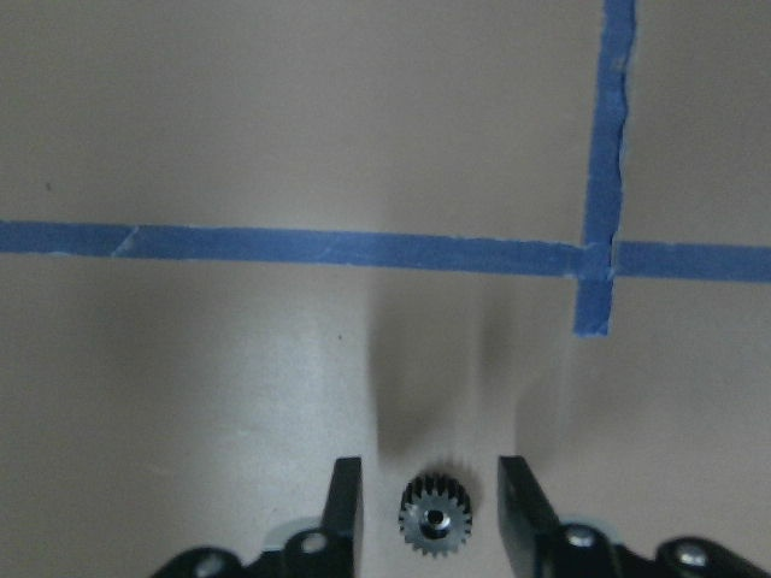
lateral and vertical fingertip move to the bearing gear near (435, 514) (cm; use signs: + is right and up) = (+0.3, -1.1)
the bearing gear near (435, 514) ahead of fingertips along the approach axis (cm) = 0.7
